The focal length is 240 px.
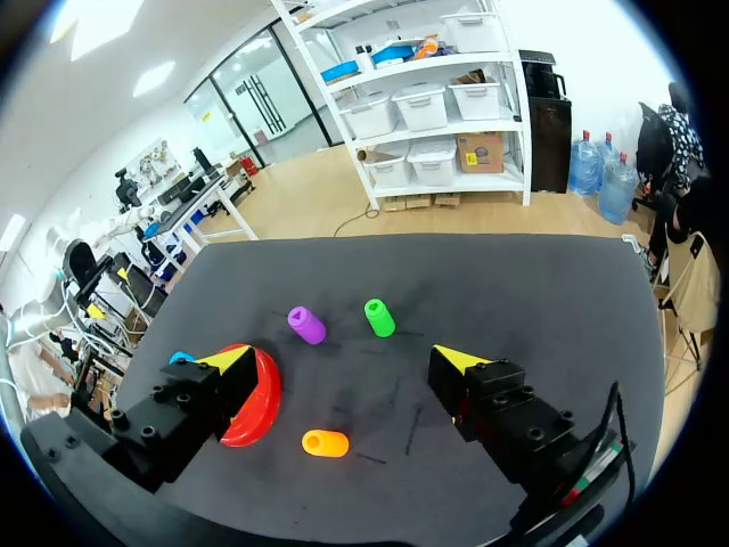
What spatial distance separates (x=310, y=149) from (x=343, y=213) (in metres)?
2.407

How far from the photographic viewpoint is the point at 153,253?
309.4 cm

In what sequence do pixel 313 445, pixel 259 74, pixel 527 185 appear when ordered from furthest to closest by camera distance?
pixel 259 74
pixel 527 185
pixel 313 445

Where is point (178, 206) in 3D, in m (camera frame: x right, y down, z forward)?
(-1.760, -0.607, 1.953)

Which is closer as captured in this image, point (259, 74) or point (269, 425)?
point (269, 425)

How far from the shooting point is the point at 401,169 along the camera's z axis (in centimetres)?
143.2

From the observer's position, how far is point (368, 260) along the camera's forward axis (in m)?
0.405

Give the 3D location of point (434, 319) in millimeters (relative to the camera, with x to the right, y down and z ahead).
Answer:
(107, 68, 290)

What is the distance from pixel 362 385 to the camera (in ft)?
0.876

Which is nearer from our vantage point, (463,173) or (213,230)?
(463,173)

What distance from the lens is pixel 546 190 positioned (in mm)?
1177

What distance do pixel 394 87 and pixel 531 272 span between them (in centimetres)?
160.1

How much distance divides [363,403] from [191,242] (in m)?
2.053

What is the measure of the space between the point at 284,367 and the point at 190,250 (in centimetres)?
394.7

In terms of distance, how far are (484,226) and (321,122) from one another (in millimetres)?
3003

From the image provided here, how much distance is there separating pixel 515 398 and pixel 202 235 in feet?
12.539

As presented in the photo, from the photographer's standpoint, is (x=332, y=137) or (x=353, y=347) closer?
(x=353, y=347)

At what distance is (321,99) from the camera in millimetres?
2882

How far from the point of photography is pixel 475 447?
16.8 cm

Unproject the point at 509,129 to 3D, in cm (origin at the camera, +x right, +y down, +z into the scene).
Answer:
(84.6, -72.8, 91.8)

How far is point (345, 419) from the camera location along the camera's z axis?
24.3 cm

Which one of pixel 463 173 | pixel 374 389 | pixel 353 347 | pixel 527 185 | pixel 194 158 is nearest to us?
pixel 374 389

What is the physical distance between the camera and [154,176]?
3199mm
